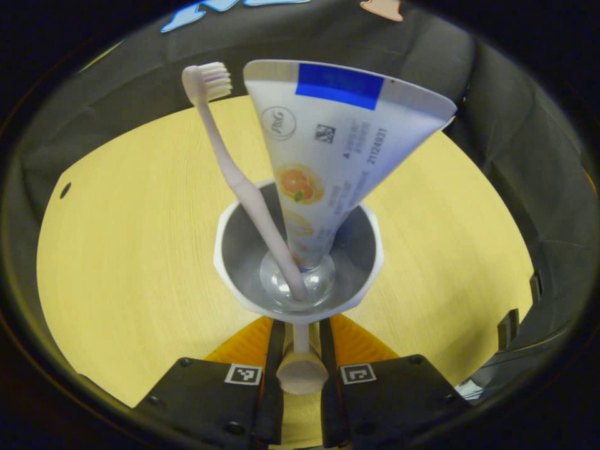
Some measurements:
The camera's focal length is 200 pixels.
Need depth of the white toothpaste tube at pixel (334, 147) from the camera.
about 4.8 centimeters

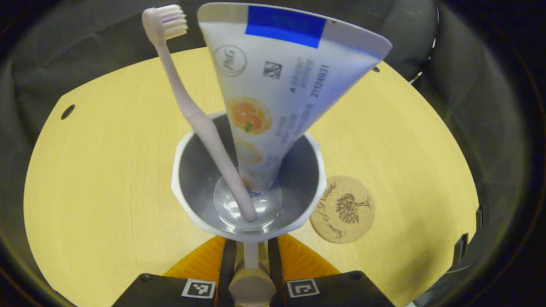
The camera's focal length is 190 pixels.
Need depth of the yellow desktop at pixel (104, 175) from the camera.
about 17.7 centimeters

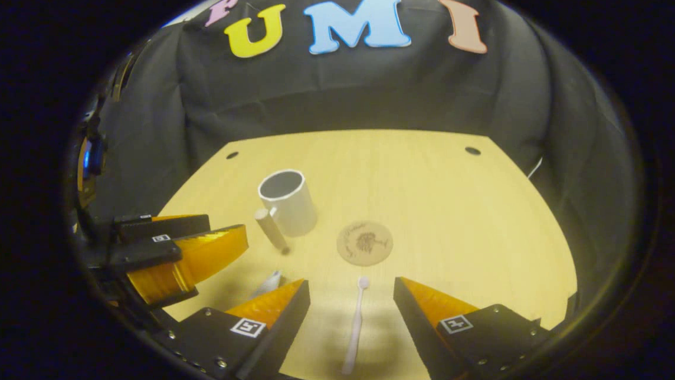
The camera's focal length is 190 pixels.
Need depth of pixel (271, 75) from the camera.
about 60.5 centimeters

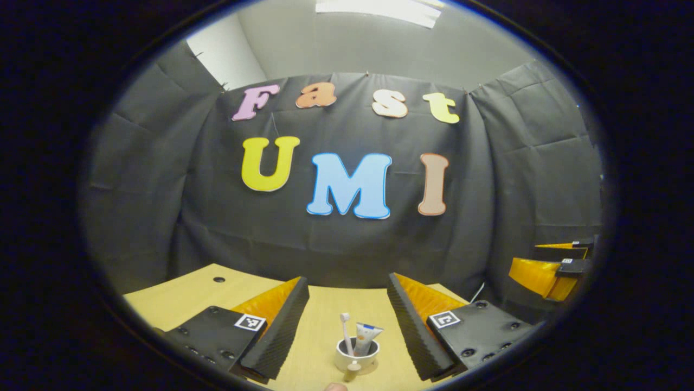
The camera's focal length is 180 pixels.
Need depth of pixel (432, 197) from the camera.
about 75.5 centimeters

